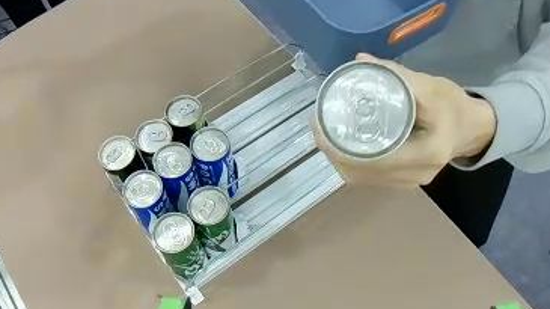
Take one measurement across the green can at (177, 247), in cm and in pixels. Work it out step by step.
Physical size: about 4.8 cm
Endpoints: (163, 257), (196, 235)
Size in the image = sqrt((196 - 163)^2 + (257 - 235)^2) = 40 px
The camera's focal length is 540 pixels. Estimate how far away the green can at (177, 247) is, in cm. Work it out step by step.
Depth = focal length * physical size / size in the image = 540 * 4.8 / 40 = 64.8 cm
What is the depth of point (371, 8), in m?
0.646
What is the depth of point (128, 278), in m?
0.736
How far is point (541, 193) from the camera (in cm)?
188.1
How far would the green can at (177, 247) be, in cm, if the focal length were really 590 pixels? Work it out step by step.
Depth = focal length * physical size / size in the image = 590 * 4.8 / 40 = 70.8 cm
